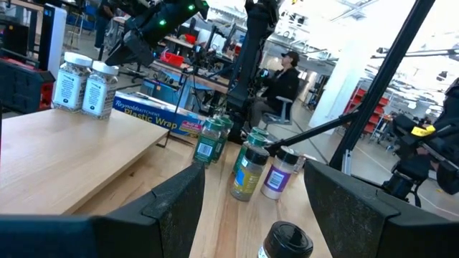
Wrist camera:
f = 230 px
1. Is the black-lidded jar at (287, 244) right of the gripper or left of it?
Compared with the jaws, the black-lidded jar at (287, 244) is off to the right.
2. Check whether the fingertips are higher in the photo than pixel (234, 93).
No.
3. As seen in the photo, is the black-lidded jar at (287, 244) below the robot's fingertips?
Yes.
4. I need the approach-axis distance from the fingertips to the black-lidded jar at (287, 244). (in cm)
The forward distance from the fingertips along the gripper's axis to the black-lidded jar at (287, 244) is 7.3 centimeters.
